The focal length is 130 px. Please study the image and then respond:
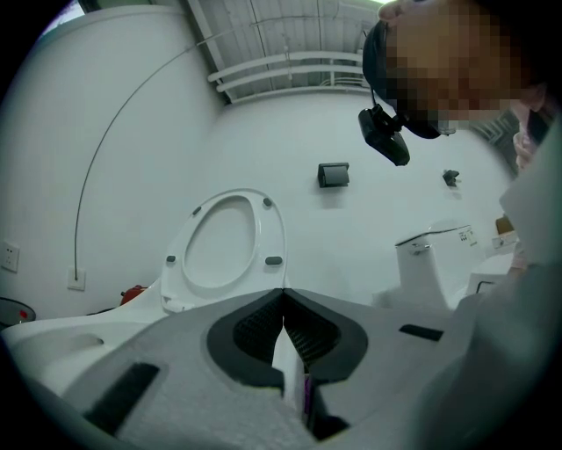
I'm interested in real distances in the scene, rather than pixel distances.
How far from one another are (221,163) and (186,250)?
0.904m

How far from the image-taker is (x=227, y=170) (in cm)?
95.1

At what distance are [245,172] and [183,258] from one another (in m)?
0.754

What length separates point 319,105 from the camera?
3.784ft

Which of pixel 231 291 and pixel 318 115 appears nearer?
pixel 231 291

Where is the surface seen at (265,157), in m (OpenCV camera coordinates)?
(-0.122, -0.503, 0.935)

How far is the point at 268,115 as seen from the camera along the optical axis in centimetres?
117.7

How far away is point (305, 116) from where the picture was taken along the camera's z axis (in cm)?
108.2

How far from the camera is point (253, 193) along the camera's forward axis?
0.436 meters

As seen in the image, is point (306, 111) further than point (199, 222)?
Yes

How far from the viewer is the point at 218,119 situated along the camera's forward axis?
1.366 m

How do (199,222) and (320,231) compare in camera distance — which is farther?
(320,231)

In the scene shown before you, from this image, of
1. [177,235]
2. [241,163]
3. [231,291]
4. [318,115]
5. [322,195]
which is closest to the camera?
[231,291]

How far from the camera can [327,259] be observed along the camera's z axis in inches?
24.69

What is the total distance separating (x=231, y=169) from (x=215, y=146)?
457 mm

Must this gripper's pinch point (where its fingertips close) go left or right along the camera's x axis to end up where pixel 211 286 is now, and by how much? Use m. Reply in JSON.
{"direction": "left", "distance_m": 0.174}

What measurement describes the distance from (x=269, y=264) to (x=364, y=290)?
0.556m

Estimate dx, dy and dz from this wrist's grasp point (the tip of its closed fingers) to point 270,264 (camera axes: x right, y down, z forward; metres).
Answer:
(-0.034, 0.037, 0.174)

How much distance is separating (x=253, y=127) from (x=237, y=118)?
393 mm

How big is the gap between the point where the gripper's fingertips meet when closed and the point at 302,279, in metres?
0.553

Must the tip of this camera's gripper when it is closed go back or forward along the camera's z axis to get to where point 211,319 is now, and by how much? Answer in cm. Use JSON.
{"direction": "back", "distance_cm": 5.0}

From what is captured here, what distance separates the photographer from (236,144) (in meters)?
1.058

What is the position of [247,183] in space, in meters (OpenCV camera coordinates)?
(-0.238, -0.282, 0.873)

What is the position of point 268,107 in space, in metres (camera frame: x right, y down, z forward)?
(-0.159, -1.376, 1.260)

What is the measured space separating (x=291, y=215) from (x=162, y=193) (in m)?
0.877

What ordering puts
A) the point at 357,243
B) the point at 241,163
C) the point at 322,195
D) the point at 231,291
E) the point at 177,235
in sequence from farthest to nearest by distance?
the point at 241,163 > the point at 322,195 > the point at 357,243 > the point at 177,235 > the point at 231,291

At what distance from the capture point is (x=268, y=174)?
873 millimetres
